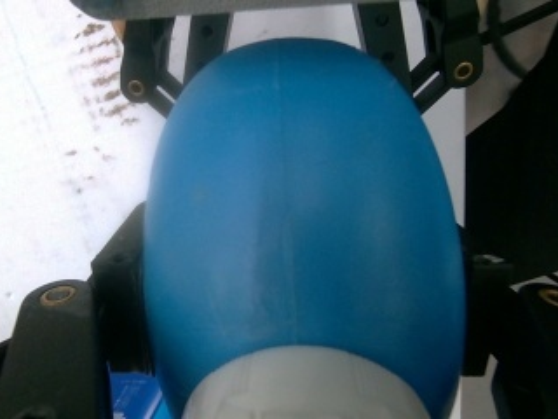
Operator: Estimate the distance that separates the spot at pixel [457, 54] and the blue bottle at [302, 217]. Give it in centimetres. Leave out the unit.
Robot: 7.6
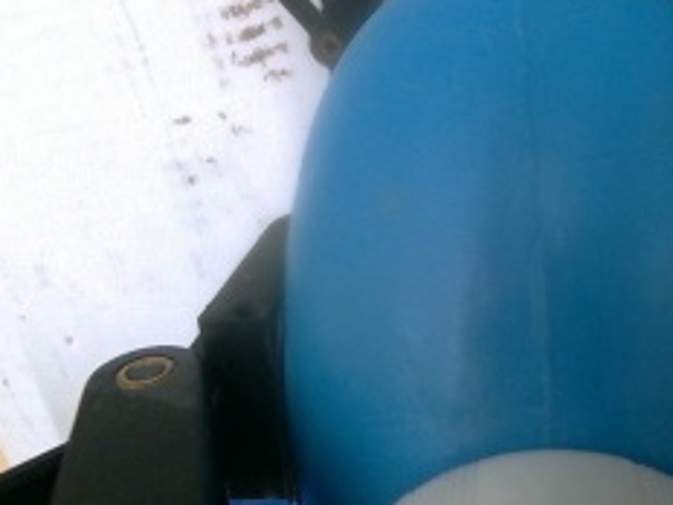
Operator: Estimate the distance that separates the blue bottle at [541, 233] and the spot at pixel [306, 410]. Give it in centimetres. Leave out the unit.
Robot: 3.3
